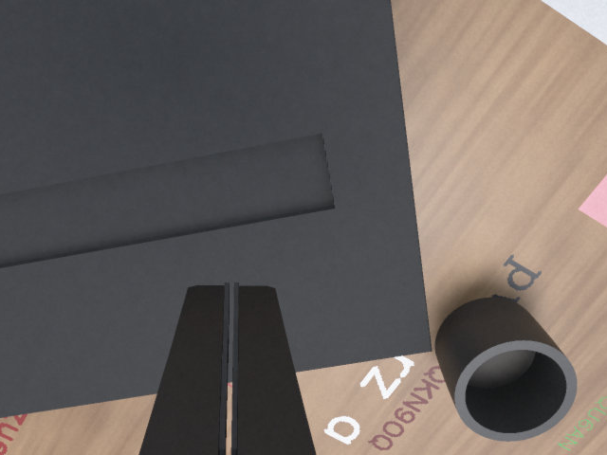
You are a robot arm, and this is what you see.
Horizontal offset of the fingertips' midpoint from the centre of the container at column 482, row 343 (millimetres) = 107
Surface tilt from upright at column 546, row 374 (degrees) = 1
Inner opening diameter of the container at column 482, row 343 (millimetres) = 32
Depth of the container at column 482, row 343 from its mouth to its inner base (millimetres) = 24
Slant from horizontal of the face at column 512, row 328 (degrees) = 89
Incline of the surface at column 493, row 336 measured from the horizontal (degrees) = 90
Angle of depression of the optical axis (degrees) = 69
